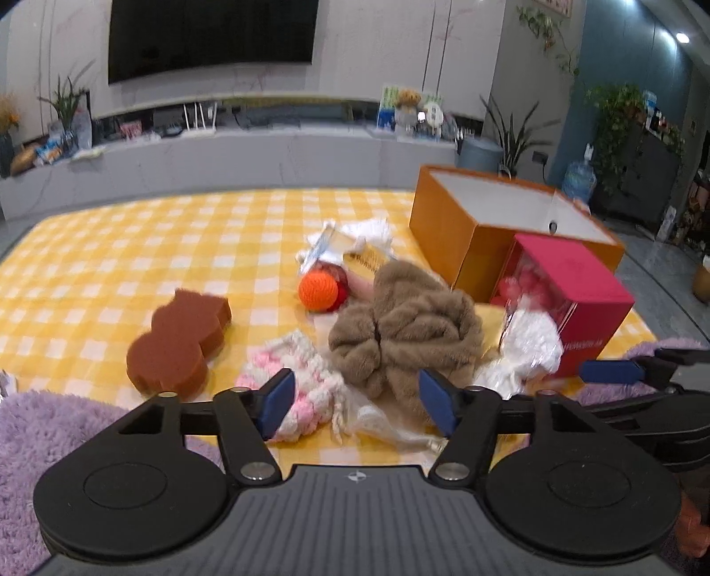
Ranking pixel (598, 470) and the brown bear-shaped sponge by distance from the camera, which comes out farther? If it isn't there, say "n/a".
Answer: the brown bear-shaped sponge
Can you tell how far pixel (159, 192) is from the camera? In meters, please.
Answer: about 1.545 m
At which pixel can you see a yellow checked cloth, and how far away, in meters? If it isn't there, say "n/a".
Answer: (133, 248), 0.418 m
Estimate how far from the lens pixel (411, 125) is. In meters, please.
Answer: about 1.722 m
What's the distance from my viewpoint to the brown plush towel? In meters, please. If it isn't there, say "n/a".
Answer: about 0.258 m
0.2 m — is the orange crochet ball closer than that to the camera? If it isn't there, say "n/a".
Answer: no
